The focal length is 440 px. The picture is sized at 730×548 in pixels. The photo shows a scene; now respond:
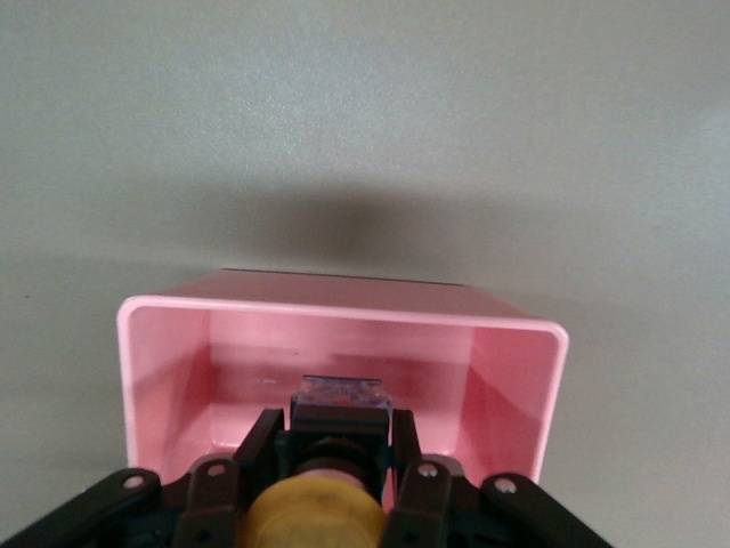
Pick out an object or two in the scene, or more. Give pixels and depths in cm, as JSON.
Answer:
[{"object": "yellow button", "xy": [317, 514], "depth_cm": 10.6}]

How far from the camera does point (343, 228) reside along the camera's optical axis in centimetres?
20.1

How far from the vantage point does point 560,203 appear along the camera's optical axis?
20.4 centimetres

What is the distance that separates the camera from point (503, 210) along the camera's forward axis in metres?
0.203

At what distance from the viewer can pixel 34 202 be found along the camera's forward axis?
190mm

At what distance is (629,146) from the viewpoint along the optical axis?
0.656 feet

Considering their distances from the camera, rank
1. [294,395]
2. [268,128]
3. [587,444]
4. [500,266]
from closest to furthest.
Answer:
[294,395] < [268,128] < [500,266] < [587,444]

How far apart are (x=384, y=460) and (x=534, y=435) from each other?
0.056m

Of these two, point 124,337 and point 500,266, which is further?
point 500,266

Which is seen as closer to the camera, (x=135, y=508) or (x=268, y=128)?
(x=135, y=508)

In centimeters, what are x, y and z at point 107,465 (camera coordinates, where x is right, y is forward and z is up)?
(-13.2, 22.3, -9.6)

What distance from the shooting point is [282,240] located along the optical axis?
20.0 centimetres

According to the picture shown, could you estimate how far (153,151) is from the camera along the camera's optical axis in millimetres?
188

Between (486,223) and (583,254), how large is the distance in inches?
2.01

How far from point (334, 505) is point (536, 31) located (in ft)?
0.639

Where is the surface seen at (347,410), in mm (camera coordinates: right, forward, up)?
(-7, 153, -47)

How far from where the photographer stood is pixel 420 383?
8.65 inches

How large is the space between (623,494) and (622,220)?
6.17 inches
